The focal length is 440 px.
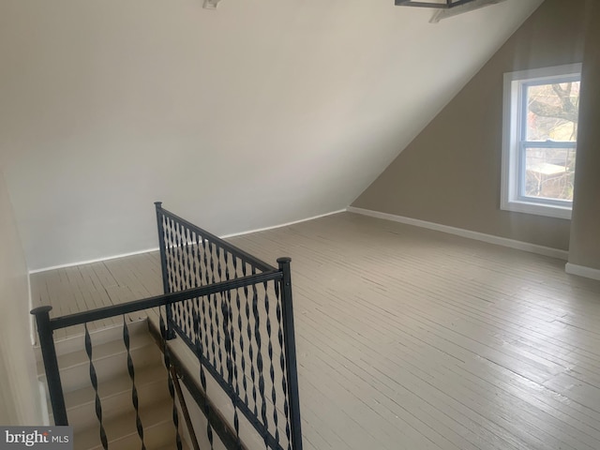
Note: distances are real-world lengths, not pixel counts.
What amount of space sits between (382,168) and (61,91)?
4467 millimetres

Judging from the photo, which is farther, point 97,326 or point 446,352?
point 97,326

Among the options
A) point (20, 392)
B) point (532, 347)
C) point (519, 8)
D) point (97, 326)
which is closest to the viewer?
point (20, 392)

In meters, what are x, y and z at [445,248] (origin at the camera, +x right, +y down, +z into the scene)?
(1.68, 0.28, 5.04)

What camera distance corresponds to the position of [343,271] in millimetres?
4559

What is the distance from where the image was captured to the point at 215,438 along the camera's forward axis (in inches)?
107

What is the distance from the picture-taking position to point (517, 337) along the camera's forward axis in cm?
302

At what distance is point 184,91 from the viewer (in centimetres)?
337

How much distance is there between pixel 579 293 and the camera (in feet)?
11.8

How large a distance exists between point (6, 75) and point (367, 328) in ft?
9.52

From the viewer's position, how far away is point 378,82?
4328mm

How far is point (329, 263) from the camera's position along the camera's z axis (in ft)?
15.8

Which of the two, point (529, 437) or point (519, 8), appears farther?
point (519, 8)

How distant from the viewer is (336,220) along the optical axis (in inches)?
264

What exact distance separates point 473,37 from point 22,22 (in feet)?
12.6

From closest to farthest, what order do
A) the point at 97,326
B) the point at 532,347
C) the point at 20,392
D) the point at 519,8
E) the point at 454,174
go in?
the point at 20,392 < the point at 532,347 < the point at 97,326 < the point at 519,8 < the point at 454,174

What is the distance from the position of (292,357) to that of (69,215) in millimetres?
3295

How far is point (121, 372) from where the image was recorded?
138 inches

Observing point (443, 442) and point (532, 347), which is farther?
point (532, 347)

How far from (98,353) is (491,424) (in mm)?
2838

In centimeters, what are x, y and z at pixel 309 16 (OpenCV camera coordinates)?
(7, -151, 315)

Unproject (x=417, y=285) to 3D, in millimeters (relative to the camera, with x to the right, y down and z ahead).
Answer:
(1091, 561, 4039)

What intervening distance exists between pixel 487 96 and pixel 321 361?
11.9 feet
